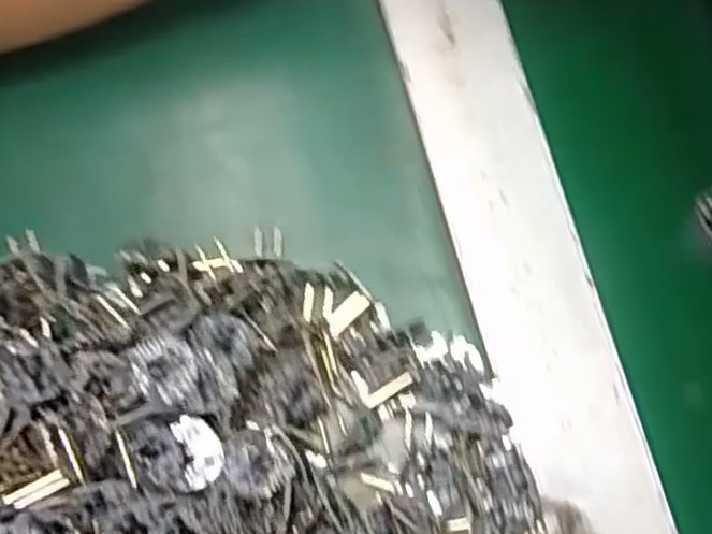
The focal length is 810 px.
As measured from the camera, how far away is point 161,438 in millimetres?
286

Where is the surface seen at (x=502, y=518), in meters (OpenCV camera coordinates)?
(0.055, 0.094, 0.293)

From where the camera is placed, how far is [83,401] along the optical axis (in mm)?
299

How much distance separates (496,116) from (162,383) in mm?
176

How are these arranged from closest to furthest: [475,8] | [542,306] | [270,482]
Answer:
1. [270,482]
2. [542,306]
3. [475,8]

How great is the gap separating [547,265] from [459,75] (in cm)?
9.3

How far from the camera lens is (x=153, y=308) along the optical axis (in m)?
0.315

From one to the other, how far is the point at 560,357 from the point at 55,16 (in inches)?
9.73

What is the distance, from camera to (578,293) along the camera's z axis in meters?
0.320

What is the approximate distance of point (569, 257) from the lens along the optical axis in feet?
1.064

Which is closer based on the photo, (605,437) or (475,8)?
(605,437)

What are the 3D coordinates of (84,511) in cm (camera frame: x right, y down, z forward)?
(-9.3, 8.5, 28.3)

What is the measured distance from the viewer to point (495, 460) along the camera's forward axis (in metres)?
0.300

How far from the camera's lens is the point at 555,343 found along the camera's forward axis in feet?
1.040

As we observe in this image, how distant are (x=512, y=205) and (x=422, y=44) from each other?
83 millimetres

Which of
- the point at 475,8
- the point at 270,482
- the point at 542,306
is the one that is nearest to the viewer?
the point at 270,482

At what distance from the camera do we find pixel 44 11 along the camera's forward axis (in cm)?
35.0

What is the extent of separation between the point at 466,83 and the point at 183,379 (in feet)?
0.569

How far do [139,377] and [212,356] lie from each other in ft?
0.086

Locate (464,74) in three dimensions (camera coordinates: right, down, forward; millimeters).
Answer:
(48, -82, 356)

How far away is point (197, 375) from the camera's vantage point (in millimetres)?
293

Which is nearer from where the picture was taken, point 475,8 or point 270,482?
point 270,482
